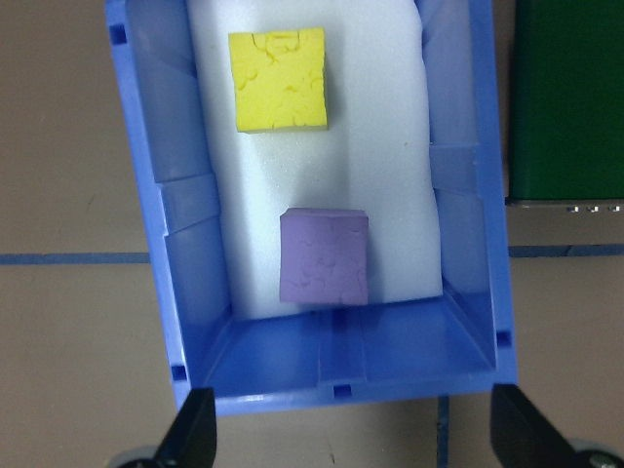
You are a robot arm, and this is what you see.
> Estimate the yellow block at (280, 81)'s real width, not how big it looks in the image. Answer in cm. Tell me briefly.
Looks like 5.7 centimeters.
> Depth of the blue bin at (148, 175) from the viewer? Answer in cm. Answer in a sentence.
That's 24.9 centimeters.
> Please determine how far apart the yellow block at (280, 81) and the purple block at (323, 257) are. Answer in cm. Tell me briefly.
Roughly 11.6 centimeters in a straight line.
